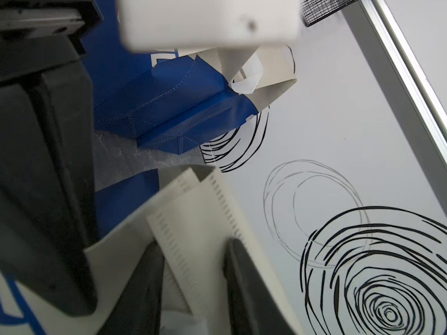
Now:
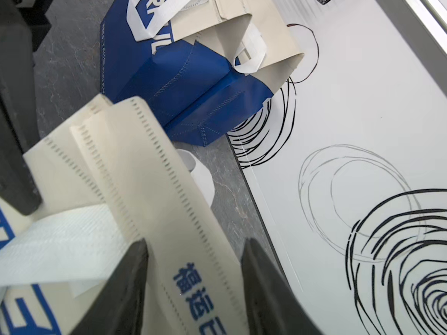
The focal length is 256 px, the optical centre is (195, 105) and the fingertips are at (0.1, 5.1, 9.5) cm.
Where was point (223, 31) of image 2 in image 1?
[226, 50]
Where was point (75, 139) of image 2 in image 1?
[152, 229]
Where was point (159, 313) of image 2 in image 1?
out of view
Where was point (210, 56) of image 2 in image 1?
[209, 72]
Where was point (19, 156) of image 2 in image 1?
[81, 253]
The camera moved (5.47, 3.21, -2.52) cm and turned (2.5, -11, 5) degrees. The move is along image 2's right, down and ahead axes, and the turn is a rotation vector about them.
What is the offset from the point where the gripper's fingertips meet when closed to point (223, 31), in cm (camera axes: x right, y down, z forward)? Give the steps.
In image 1: (226, 50)
Lens distortion: small
Without the rotation = (226, 50) rotated by (-2.5, 11, -5) degrees = (272, 55)
Disparity in x = 272 - 223 = 49 px
Pixels from centre = 272 - 195 = 77 px
Depth = (focal length * move right - pixels from centre * move ahead) / disparity = (256 * 5.47 - 77 * (-2.52)) / 49 = (1400.32 - (-194.04)) / 49 = 1594.36 / 49 = 32.5 cm
Right of the camera ≈ 3.5 cm
Down from the camera ≈ -8.6 cm
Offset = (right, down, depth) - fingertips = (3.5, -8.6, 32.5) - (0.1, 5.1, 9.5) = (3.4, -13.7, 23.0) cm
Between the fingers? no
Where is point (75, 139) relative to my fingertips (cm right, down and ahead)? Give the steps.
In image 1: (152, 229)
Lens distortion: small
Without the rotation = (152, 229) rotated by (-2.5, 11, -5) degrees = (213, 243)
Disparity in x = 213 - 75 = 138 px
Pixels from centre = 213 - 195 = 18 px
Depth = (focal length * move right - pixels from centre * move ahead) / disparity = (256 * 5.47 - 18 * (-2.52)) / 138 = (1400.32 - (-45.36)) / 138 = 1445.68 / 138 = 10.5 cm
Right of the camera = (x - centre x) * depth / focal length = (75 - 195) * 10.5 / 256 = -4.9 cm
Down from the camera = (y - centre y) * depth / focal length = (139 - 105) * 10.5 / 256 = 1.4 cm
Offset = (right, down, depth) - fingertips = (-4.9, 1.4, 10.5) - (0.1, 5.1, 9.5) = (-5.0, -3.7, 1.0) cm
Between the fingers? no
